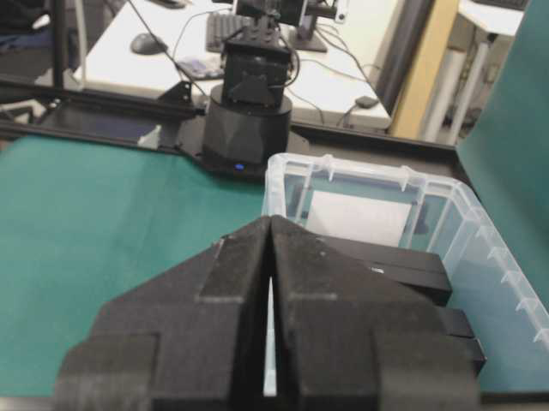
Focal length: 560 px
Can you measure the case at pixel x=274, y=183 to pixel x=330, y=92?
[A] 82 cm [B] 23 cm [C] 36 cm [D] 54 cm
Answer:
[A]
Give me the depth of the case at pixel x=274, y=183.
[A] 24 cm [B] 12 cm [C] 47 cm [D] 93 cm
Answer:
[C]
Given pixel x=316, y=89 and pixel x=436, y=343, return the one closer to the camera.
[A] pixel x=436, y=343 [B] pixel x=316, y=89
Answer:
[A]
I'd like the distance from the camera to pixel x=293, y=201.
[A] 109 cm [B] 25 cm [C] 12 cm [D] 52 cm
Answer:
[D]
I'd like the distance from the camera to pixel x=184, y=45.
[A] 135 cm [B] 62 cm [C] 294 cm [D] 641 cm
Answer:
[A]
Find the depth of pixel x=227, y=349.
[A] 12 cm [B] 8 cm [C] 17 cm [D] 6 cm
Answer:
[B]
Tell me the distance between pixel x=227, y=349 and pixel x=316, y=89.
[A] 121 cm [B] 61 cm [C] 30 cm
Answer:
[A]
